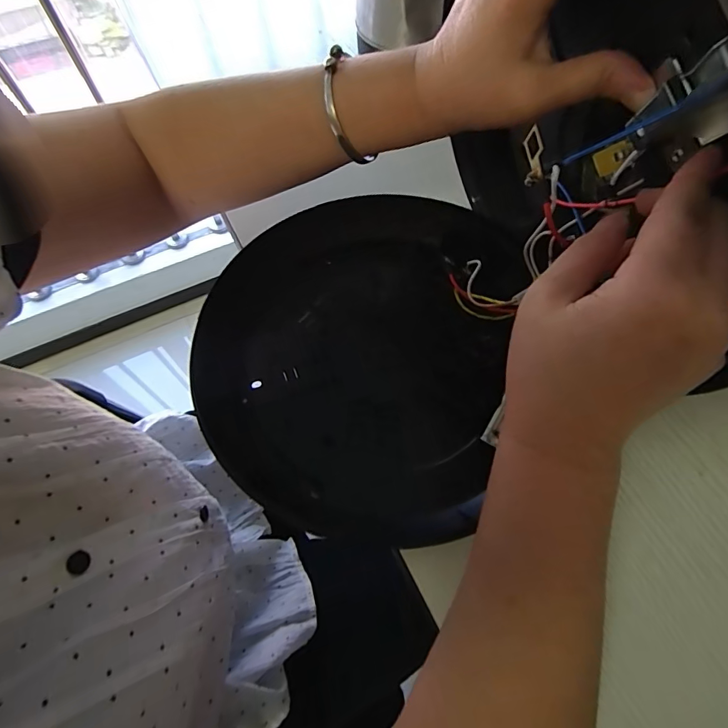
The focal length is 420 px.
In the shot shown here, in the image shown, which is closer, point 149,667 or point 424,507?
point 149,667

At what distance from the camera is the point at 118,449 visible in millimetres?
257

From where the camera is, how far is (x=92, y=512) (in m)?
0.238

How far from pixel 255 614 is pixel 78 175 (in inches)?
15.65

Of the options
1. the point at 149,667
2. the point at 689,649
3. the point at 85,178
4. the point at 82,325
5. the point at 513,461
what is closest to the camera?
the point at 513,461

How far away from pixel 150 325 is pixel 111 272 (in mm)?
191

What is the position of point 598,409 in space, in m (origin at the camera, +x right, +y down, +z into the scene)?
(0.088, 0.017, 0.159)

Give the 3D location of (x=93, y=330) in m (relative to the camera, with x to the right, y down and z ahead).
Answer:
(-0.768, -0.095, 1.198)

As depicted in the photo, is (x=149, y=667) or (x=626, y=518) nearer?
(x=149, y=667)

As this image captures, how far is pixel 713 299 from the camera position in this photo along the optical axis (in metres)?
0.143

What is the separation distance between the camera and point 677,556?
255mm

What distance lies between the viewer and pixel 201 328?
0.926 feet

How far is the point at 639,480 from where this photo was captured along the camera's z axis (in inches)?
10.73

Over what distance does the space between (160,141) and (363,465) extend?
24.5cm

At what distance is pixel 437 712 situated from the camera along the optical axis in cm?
17.4

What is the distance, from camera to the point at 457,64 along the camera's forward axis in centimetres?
20.4

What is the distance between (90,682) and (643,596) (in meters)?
0.288

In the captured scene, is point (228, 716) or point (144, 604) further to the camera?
point (228, 716)

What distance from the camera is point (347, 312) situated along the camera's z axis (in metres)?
0.333

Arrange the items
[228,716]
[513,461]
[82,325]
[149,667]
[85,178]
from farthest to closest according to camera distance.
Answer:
[82,325], [228,716], [85,178], [149,667], [513,461]

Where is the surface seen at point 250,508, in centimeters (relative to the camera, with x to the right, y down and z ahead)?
(-13.2, 16.8, 49.2)

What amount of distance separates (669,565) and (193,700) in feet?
0.941
